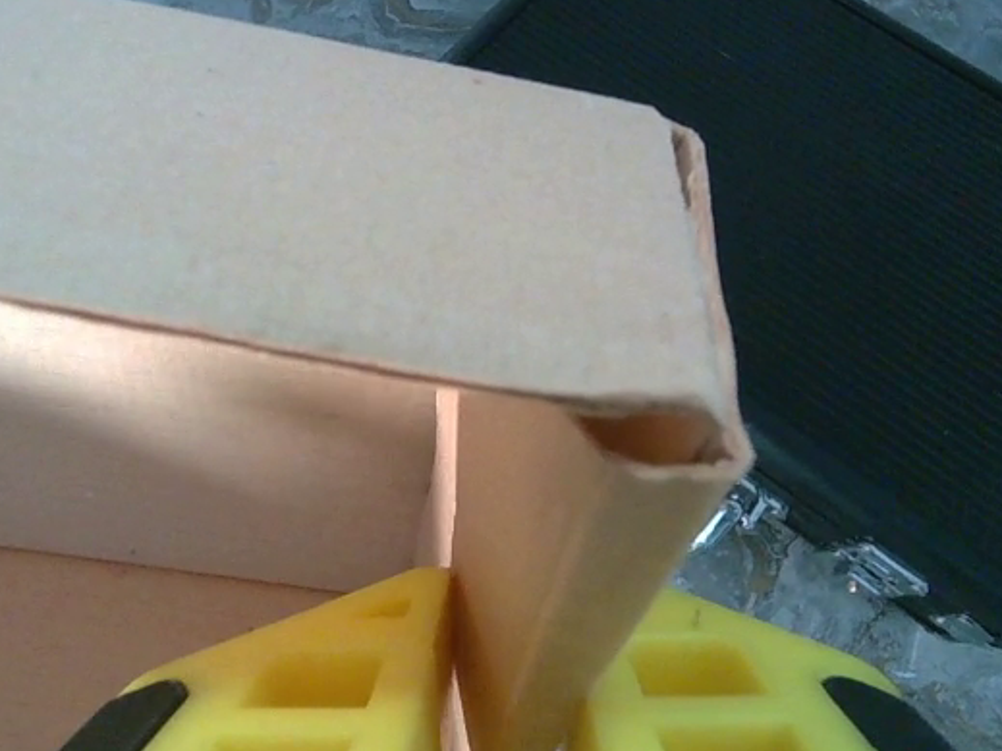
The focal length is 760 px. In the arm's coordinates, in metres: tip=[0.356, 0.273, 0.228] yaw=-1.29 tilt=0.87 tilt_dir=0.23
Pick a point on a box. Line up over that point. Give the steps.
Box: pixel (265, 319)
Going straight down, the gripper lands at: (505, 601)
Offset right in the image ≈ -0.017 m
Offset up in the image ≈ 0.012 m
Image right, in the arm's axes = (cos(yaw), sin(yaw)) = (cos(-1.29), sin(-1.29)) = (0.277, -0.961)
Image up, in the arm's axes = (-sin(yaw), cos(yaw)) = (0.961, 0.277)
Move = offset right × image right + offset up × image up = -0.017 × (0.277, -0.961) + 0.012 × (0.961, 0.277) = (0.007, 0.020) m
Goal = tip + move = (0.356, 0.273) + (0.007, 0.020) = (0.363, 0.293) m
Distance to move = √(0.007² + 0.020²) = 0.021 m
Lined up already (within 0.02 m)? 0.021 ≥ 0.02, so no
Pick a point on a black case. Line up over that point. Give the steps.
Black case: pixel (912, 217)
Going straight down, the gripper lands at: (505, 601)
Offset right in the image ≈ 0.168 m
Offset up in the image ≈ 0.144 m
Image right, in the arm's axes = (cos(yaw), sin(yaw)) = (cos(-1.29), sin(-1.29)) = (0.277, -0.961)
Image up, in the arm's axes = (-sin(yaw), cos(yaw)) = (0.961, 0.277)
Move = offset right × image right + offset up × image up = 0.168 × (0.277, -0.961) + 0.144 × (0.961, 0.277) = (0.185, -0.122) m
Goal = tip + move = (0.356, 0.273) + (0.185, -0.122) = (0.541, 0.151) m
Distance to move = √(0.185² + (-0.122)²) = 0.222 m
Lined up already (within 0.02 m)? 0.222 ≥ 0.02, so no
